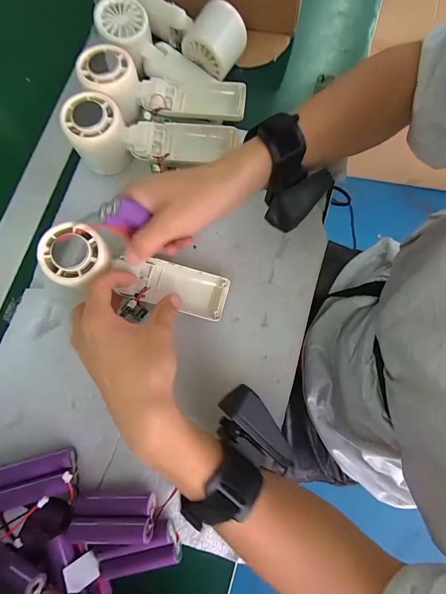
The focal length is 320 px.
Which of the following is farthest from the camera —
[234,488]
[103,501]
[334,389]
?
[334,389]

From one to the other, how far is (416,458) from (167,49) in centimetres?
49.2

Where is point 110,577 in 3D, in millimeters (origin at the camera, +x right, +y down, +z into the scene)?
(-92, 235, 263)

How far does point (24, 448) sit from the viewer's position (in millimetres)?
294

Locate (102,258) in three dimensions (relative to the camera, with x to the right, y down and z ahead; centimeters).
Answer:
(-10.2, -3.2, 28.2)

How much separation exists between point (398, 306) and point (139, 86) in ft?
1.132

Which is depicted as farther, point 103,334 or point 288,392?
point 288,392

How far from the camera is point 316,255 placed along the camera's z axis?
32.4 centimetres

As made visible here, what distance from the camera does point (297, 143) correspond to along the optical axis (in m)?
0.264

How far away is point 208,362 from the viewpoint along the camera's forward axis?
301 mm

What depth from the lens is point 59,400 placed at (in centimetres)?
30.4

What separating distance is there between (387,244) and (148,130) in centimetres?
38.3

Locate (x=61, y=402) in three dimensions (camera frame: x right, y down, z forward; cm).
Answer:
(-14.9, 10.0, 30.3)

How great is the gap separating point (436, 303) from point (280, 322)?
134 millimetres

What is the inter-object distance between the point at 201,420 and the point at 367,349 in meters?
0.218

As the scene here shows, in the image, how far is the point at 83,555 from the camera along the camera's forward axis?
0.263 metres

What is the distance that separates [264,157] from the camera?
0.843ft

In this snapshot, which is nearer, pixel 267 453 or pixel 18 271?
pixel 267 453

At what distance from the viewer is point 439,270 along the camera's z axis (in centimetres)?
25.7

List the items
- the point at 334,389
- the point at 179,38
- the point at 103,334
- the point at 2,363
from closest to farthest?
the point at 103,334, the point at 2,363, the point at 179,38, the point at 334,389

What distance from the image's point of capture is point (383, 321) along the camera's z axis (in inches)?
12.41

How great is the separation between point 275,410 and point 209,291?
5.07 inches

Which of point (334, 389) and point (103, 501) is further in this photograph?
point (334, 389)
